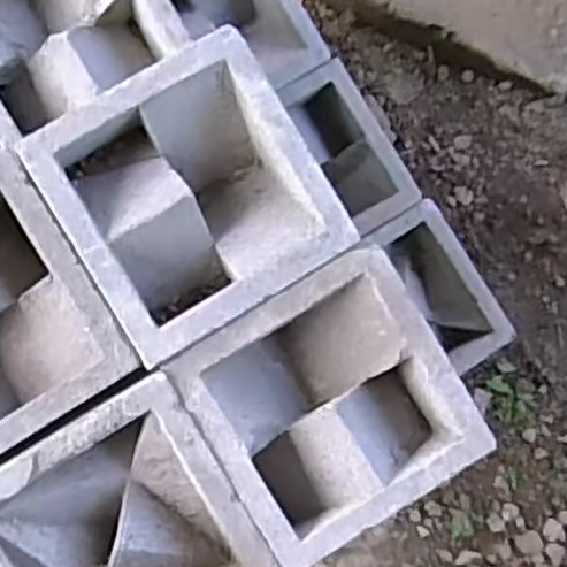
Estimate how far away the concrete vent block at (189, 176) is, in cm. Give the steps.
Edge pixels: (119, 85), (254, 307)
True size ≈ 21.1 cm
Apparent size = √((254 − 119)² + (307 − 85)²) = 260 px
Focal length ≈ 800 px
Distance = focal length × true size ÷ apparent size = 800 × 21.1 ÷ 260 = 64.9 cm
